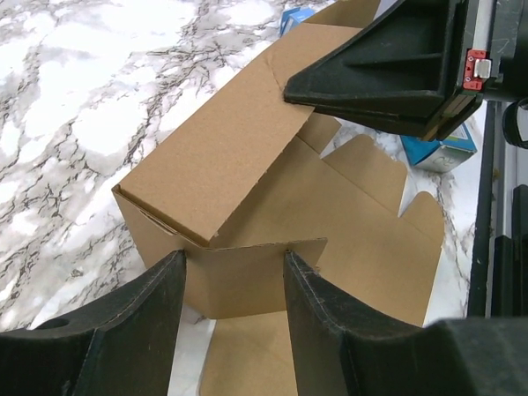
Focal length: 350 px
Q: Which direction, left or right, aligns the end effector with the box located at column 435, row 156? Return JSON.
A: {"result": "right"}
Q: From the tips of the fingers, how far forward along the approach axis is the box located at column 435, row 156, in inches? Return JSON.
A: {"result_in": 7.3}
